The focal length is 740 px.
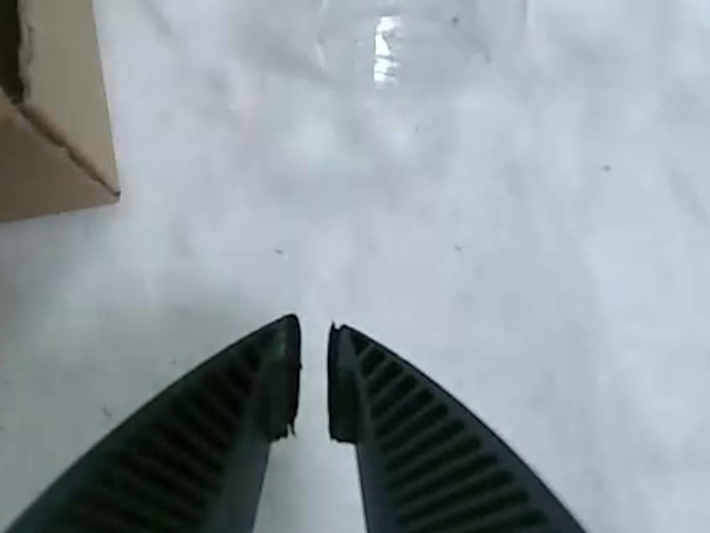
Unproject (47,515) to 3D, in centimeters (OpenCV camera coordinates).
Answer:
(-3.6, 2.9, 8.8)

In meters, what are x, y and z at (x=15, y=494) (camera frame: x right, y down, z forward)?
(-0.068, 0.046, 0.150)

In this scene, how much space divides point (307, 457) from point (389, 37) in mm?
93

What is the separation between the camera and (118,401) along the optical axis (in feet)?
0.50

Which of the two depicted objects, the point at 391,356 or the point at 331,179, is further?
the point at 331,179

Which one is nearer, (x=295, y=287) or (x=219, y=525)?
(x=219, y=525)

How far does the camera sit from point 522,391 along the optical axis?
15.4 cm

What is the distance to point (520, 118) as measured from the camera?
0.543 feet

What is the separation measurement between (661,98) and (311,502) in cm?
11.7

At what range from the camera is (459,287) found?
6.23 inches

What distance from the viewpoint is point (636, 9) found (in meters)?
0.17

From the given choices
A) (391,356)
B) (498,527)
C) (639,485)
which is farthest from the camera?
(639,485)

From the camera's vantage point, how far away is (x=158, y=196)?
16.1 cm

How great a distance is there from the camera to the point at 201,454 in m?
0.10

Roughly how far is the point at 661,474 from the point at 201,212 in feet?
0.36

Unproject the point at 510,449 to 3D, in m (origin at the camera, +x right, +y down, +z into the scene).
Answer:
(0.021, 0.025, 0.103)

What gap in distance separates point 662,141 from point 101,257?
0.410 ft

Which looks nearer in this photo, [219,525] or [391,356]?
[219,525]

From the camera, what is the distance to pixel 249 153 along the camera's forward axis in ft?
0.54

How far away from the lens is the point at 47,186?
13.7 centimetres

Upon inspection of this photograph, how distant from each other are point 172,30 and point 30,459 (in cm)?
9.7

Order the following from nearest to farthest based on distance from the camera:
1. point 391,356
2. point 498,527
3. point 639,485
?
point 498,527 < point 391,356 < point 639,485

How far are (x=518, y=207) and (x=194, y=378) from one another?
0.08 metres
